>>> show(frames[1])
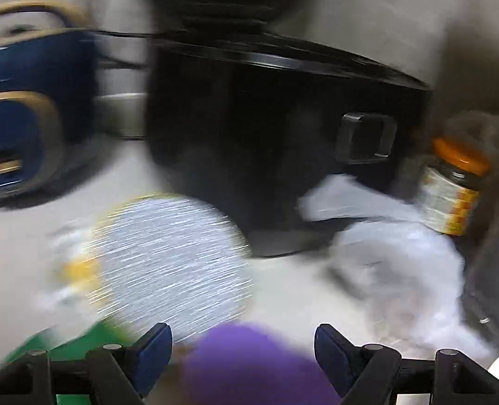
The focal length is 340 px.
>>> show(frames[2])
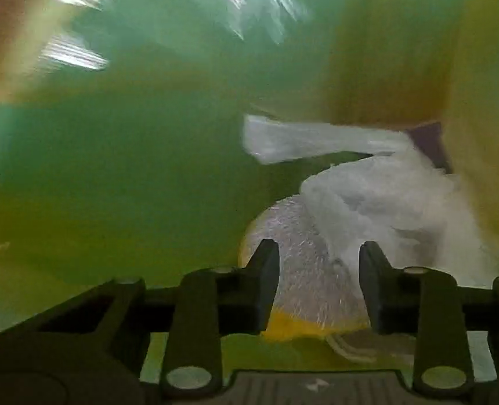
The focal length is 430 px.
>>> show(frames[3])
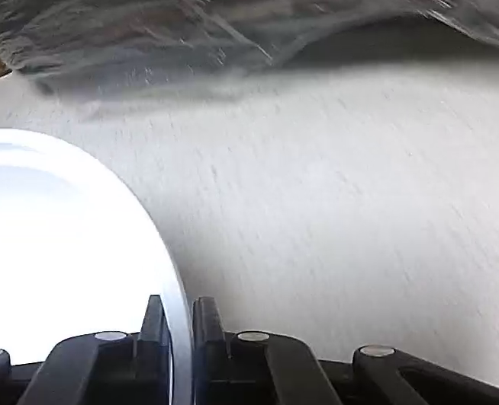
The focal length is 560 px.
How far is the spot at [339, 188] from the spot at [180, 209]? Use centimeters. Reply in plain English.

About 8cm.

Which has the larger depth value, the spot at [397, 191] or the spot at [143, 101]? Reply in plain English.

It's the spot at [143, 101].

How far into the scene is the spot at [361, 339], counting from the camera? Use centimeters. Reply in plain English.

Estimated at 21cm.

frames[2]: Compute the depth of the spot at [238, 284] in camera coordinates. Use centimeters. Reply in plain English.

Around 9cm.

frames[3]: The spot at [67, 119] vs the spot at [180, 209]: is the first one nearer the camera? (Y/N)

N

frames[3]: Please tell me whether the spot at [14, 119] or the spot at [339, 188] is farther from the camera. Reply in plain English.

The spot at [14, 119] is deeper.

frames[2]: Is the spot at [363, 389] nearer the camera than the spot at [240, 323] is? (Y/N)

Y

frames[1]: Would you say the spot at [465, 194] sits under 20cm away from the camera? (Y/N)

N

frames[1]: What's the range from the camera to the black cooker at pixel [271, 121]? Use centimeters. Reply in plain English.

Approximately 23cm.

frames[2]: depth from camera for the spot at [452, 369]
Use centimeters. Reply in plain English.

Estimated at 6cm.

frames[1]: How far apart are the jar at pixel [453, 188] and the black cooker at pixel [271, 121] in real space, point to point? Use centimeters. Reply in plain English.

20cm or so.

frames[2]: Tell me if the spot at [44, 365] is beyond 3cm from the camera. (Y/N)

Y

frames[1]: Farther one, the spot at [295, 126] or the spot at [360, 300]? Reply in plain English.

The spot at [360, 300], it's more distant.

